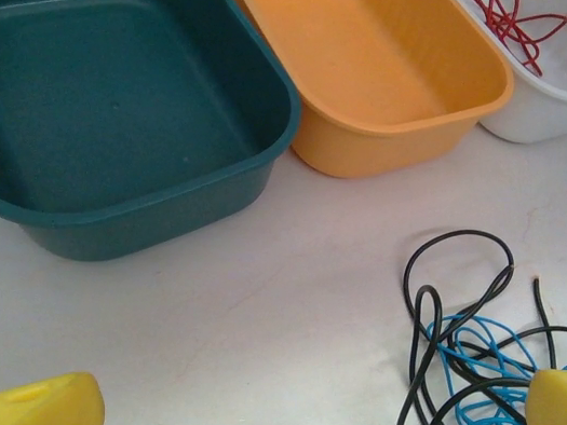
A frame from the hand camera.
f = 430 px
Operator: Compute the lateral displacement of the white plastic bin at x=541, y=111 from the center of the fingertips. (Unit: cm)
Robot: 16.9 centimetres right
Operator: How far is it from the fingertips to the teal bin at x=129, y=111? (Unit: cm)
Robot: about 25.3 centimetres
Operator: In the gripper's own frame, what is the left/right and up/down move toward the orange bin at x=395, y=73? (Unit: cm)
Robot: 7.2 centimetres right and 4.0 centimetres up
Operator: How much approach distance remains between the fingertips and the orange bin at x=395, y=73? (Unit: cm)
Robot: about 31.6 centimetres
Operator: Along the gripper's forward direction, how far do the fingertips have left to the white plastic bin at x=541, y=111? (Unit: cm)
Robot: about 24.9 centimetres
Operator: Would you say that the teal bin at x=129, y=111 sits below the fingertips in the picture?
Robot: no
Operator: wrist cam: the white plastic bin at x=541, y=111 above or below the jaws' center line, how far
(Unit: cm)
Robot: 2.0 centimetres up
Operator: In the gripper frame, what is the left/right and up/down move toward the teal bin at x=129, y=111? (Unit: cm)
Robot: 12.2 centimetres left and 2.4 centimetres up
